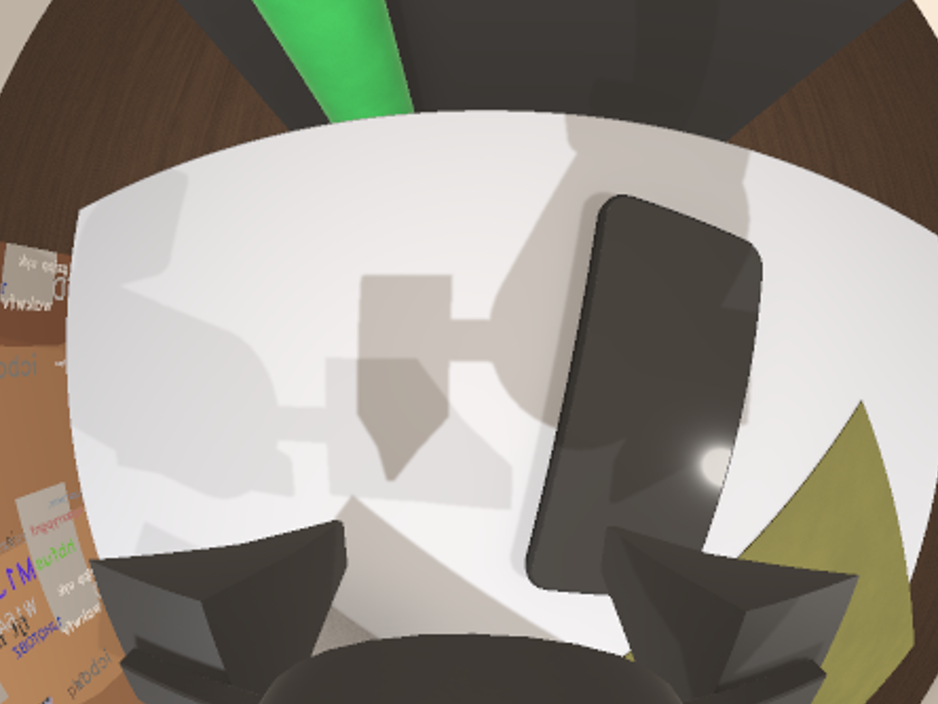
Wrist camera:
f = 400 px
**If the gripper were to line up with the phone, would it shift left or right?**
Right.

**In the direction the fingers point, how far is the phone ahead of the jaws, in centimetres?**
Approximately 2.5 cm.

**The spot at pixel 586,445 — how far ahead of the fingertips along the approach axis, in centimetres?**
Approximately 2.5 cm.

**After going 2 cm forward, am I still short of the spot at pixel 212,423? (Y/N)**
Y.

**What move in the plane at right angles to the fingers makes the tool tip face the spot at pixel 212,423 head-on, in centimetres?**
11.0 cm left, 3.1 cm up.

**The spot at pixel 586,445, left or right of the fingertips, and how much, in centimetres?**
3.8 cm right.

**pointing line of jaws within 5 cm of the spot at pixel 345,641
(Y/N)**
N.

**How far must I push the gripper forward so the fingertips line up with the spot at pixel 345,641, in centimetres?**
Approximately 1.7 cm.

